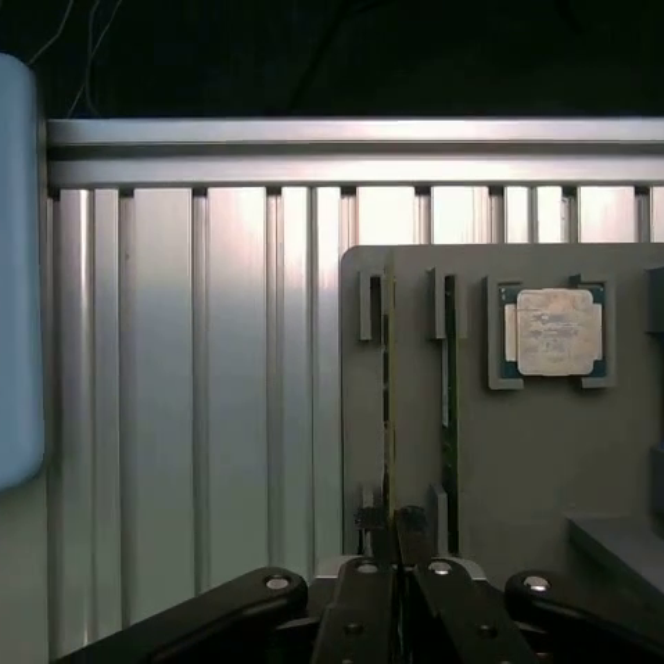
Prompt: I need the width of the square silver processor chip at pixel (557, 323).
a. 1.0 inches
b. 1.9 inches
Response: b. 1.9 inches

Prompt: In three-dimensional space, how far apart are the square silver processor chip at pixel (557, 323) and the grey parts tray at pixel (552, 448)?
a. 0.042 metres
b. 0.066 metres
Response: b. 0.066 metres

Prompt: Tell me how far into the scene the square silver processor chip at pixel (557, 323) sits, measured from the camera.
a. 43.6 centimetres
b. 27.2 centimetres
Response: b. 27.2 centimetres

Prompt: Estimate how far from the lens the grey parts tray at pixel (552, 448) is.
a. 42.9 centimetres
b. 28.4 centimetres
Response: b. 28.4 centimetres

